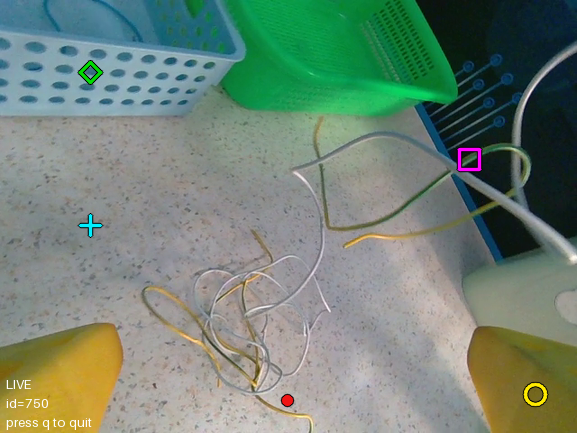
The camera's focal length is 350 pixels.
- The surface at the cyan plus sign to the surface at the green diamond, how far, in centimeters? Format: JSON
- {"estimate_cm": 9.5}
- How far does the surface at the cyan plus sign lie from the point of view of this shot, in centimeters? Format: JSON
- {"estimate_cm": 22.7}
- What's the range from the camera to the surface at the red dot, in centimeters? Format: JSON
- {"estimate_cm": 26.2}
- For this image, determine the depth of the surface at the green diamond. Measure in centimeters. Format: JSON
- {"estimate_cm": 20.7}
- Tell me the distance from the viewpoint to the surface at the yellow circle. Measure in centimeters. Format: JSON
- {"estimate_cm": 6.9}
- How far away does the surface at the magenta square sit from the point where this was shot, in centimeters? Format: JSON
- {"estimate_cm": 63.4}
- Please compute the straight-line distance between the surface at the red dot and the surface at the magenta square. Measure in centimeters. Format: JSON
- {"estimate_cm": 55.3}
